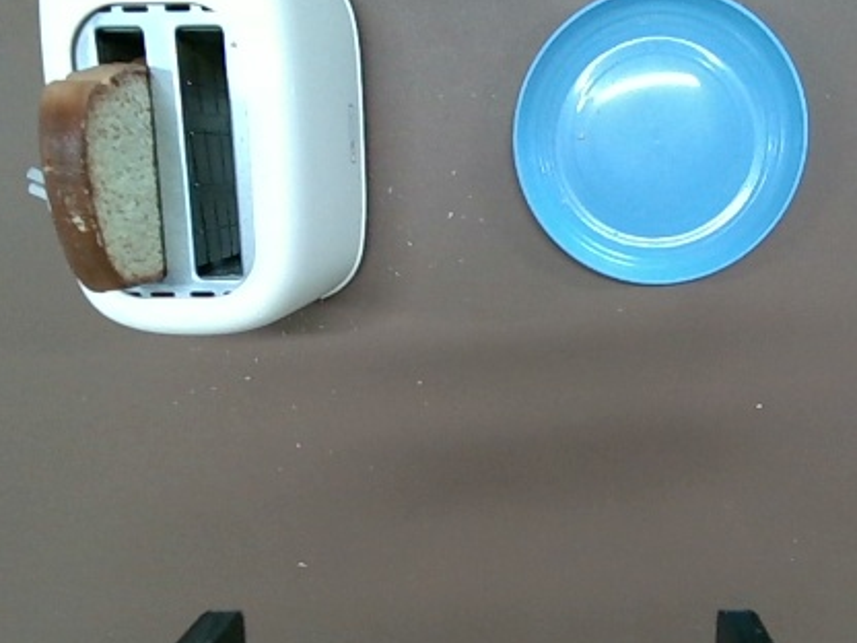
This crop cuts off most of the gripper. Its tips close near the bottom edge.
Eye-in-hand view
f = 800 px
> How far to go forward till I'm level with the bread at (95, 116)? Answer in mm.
Roughly 201 mm ahead of the tips.
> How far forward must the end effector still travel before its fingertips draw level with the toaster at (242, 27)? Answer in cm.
25.2 cm or so.
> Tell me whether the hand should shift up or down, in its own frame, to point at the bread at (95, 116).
Move up.
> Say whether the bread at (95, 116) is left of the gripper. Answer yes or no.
yes
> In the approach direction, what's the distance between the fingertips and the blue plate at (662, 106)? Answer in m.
0.401 m along the approach axis.
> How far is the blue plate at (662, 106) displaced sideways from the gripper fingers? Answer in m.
Estimate: 0.098 m right.
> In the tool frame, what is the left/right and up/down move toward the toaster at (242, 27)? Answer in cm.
You'd move 13.7 cm left and 19.1 cm up.
